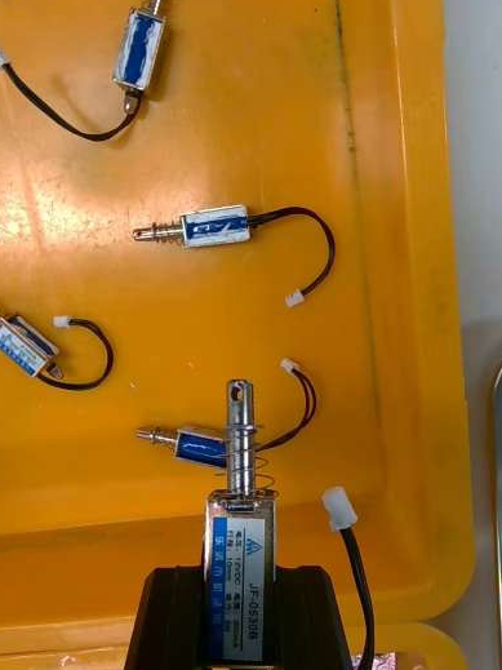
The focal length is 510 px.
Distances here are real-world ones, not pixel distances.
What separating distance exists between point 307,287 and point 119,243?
0.303 ft

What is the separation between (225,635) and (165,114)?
0.210 meters

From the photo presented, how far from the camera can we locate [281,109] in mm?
227

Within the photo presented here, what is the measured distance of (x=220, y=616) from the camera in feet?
0.305

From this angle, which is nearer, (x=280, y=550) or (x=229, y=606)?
(x=229, y=606)

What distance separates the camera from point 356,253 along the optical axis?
24.0cm

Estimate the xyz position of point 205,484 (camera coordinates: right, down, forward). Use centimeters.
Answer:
(-2.4, 8.0, 26.8)

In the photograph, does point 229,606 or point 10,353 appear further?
point 10,353

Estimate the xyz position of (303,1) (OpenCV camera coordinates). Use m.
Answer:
(0.023, -0.143, 0.218)

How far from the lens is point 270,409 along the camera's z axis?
0.258 meters

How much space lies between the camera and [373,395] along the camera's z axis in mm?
254

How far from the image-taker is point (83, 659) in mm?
219

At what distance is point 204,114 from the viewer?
0.229 metres

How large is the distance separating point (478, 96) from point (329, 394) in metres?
0.151

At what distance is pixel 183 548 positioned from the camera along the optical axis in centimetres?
25.2

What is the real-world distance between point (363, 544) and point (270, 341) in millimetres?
104

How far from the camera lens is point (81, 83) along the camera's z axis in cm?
22.8

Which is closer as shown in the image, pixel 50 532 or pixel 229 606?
pixel 229 606

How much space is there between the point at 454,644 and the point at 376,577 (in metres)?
0.042

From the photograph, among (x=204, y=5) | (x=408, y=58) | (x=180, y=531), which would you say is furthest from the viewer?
(x=180, y=531)

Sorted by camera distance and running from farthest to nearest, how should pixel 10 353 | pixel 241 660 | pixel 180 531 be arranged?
1. pixel 180 531
2. pixel 10 353
3. pixel 241 660

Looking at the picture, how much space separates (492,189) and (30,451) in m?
0.264

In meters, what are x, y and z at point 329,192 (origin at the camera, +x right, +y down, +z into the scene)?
(0.036, -0.065, 0.234)
